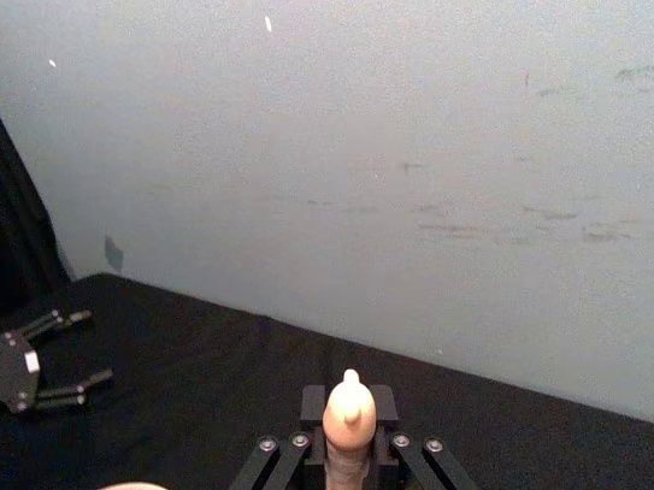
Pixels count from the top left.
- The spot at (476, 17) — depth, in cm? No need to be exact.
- 35 cm.
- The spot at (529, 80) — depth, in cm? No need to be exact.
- 34 cm.
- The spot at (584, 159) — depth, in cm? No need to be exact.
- 34 cm.
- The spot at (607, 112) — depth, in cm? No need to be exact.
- 32 cm.
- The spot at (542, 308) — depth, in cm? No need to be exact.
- 42 cm.
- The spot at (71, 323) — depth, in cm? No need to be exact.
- 44 cm.
